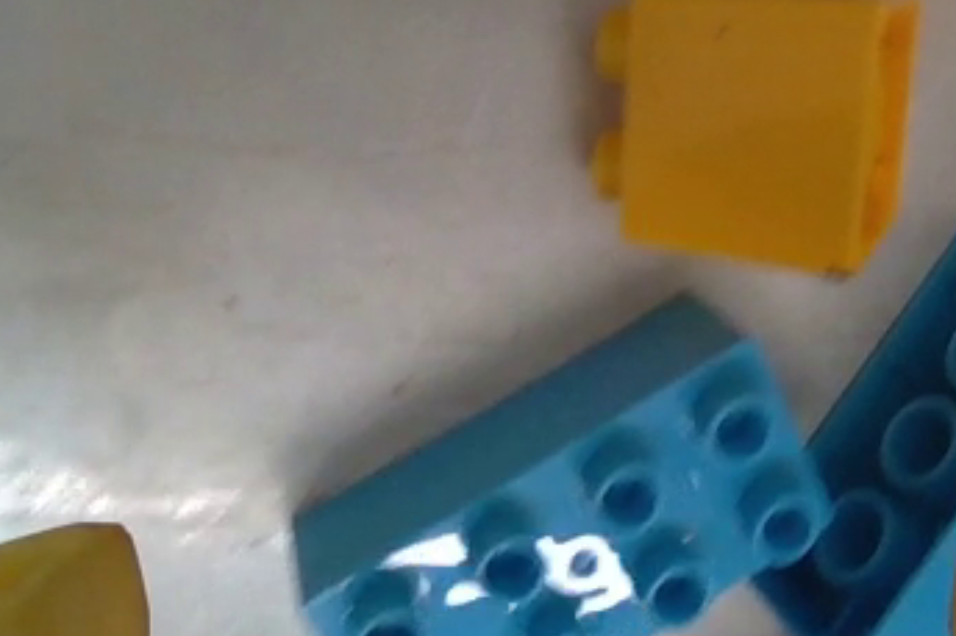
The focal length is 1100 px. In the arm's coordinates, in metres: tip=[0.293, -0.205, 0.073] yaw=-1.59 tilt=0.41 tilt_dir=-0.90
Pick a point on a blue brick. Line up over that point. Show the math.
Blue brick: pixel (568, 529)
Where the gripper would land: (409, 362)
Gap right in the image ≈ 0.014 m
Gap up in the image ≈ -0.017 m
Image right, in the arm's axes = (cos(yaw), sin(yaw)) = (cos(-1.59), sin(-1.59)) = (-0.019, -1.000)
Image up, in the arm's axes = (-sin(yaw), cos(yaw)) = (1.000, -0.019)
Move = gap right · image right + gap up · image up = 0.014 · (-0.019, -1.000) + (-0.017) · (1.000, -0.019) = (-0.017, -0.014) m
Goal = tip + move = (0.293, -0.205) + (-0.017, -0.014) = (0.276, -0.219) m
Distance to move = √((-0.017)² + (-0.014)²) = 0.022 m
Already lined up (within 0.02 m)? 0.022 ≥ 0.02, so no
